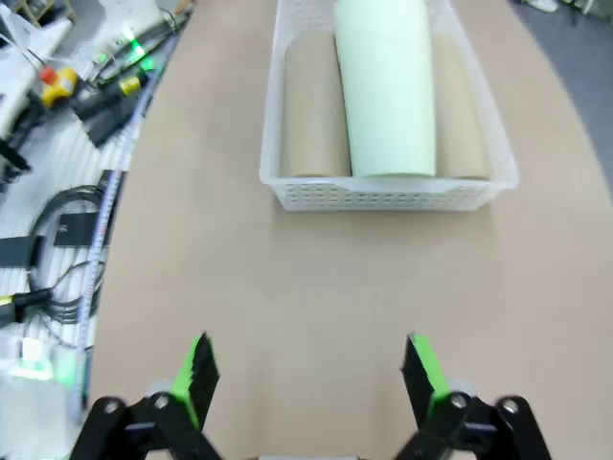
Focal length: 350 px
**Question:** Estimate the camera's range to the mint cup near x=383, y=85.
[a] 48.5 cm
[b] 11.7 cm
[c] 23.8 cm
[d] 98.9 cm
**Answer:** [c] 23.8 cm

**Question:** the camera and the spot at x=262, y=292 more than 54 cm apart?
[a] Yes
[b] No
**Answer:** [b] No

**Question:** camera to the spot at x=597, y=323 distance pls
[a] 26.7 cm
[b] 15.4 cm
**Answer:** [a] 26.7 cm

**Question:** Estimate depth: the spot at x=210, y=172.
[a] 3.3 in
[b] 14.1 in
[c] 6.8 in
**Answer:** [b] 14.1 in

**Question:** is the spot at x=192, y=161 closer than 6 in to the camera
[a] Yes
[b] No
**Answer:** [b] No

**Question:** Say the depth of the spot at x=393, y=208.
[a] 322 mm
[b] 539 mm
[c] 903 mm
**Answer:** [a] 322 mm

